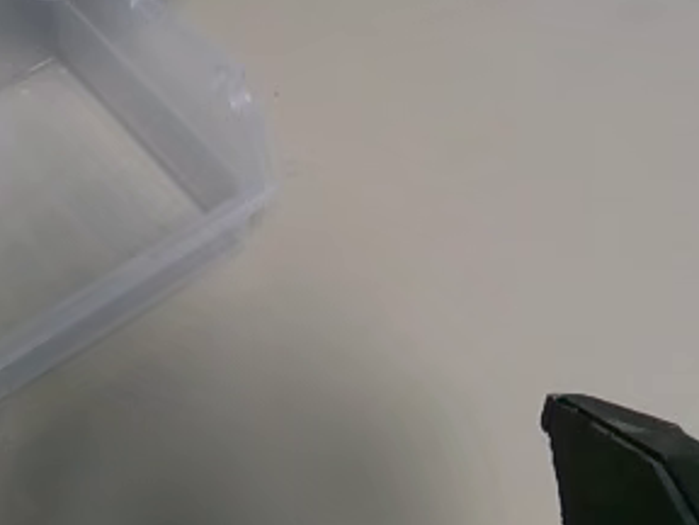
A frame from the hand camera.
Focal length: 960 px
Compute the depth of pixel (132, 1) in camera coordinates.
263 mm.
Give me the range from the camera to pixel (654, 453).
103 mm.
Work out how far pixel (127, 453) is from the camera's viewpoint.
200 mm.
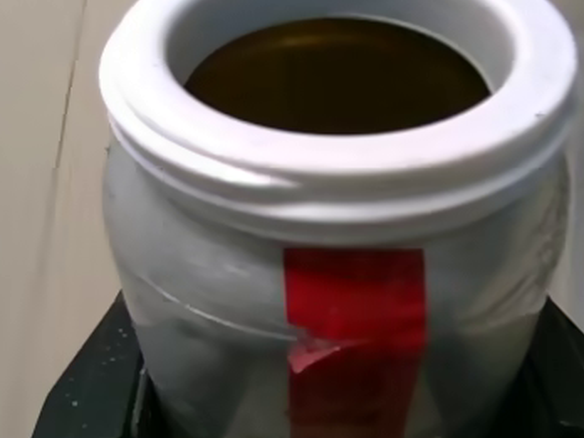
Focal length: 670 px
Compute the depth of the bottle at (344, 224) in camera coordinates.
58 mm.
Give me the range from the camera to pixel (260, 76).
88 mm.
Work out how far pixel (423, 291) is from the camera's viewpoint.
63 mm.
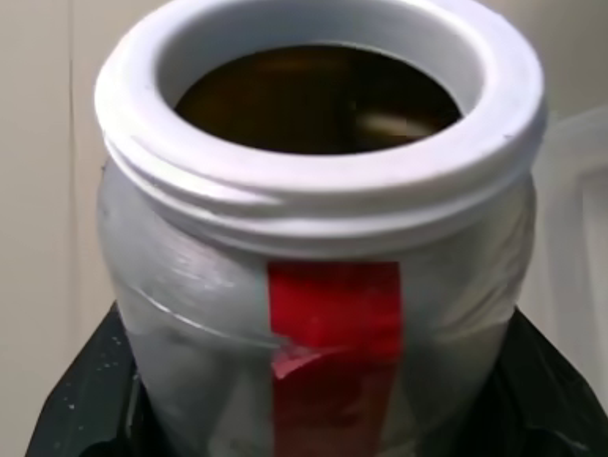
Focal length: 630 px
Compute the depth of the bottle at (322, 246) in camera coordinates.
60 mm.
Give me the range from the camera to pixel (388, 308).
64 mm.
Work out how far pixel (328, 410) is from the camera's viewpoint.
69 mm.
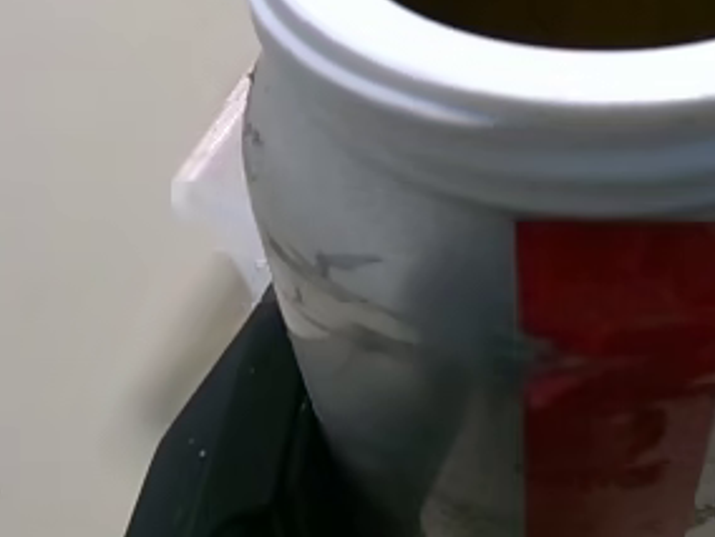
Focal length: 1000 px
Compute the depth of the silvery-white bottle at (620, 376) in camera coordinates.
62 mm.
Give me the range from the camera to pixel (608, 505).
73 mm.
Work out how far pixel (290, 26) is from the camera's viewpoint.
62 mm.
